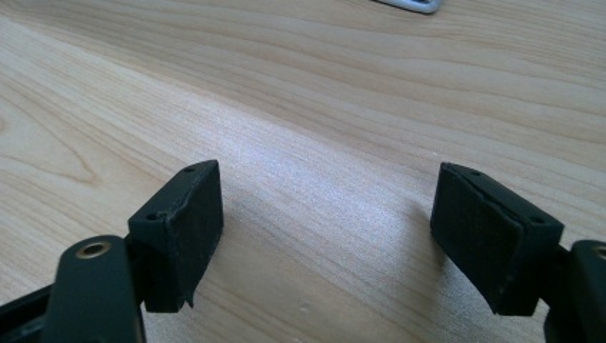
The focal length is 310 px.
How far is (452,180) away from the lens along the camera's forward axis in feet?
0.272

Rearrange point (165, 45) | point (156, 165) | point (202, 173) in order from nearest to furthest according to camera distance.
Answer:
point (202, 173) < point (156, 165) < point (165, 45)

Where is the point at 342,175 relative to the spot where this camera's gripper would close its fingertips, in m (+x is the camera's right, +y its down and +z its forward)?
(0.006, -0.005, 0.002)

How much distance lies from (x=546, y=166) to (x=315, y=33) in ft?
0.371

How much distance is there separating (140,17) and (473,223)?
0.172m

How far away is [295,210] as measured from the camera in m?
0.108

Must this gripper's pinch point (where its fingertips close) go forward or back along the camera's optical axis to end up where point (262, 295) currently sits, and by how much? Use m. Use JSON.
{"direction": "back", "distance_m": 0.017}

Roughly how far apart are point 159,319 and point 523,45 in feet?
0.624

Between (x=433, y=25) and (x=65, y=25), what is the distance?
0.183 meters

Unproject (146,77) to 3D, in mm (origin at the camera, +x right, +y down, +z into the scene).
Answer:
(-69, -41, 137)

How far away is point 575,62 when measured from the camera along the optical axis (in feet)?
0.470

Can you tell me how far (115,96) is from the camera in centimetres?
13.2

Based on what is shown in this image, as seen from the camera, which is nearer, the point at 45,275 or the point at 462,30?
the point at 45,275

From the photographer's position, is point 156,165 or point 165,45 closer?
point 156,165

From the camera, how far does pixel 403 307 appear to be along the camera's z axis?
9.4 cm

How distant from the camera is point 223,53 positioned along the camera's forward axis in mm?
144

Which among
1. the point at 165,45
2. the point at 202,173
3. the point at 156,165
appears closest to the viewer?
the point at 202,173

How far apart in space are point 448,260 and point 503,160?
0.157 feet

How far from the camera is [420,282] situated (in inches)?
3.83

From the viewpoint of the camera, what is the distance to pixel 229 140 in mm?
122

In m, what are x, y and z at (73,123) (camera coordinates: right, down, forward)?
(-0.093, -0.019, 0.125)

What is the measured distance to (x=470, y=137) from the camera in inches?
4.84

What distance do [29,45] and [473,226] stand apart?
0.652 feet

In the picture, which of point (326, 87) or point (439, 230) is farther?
point (326, 87)

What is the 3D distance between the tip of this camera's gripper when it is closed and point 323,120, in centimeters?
3.0

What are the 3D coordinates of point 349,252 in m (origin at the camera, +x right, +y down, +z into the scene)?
(0.015, 0.026, 0.101)

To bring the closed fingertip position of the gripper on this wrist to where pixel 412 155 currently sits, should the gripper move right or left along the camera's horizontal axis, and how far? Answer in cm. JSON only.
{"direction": "right", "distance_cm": 3.3}
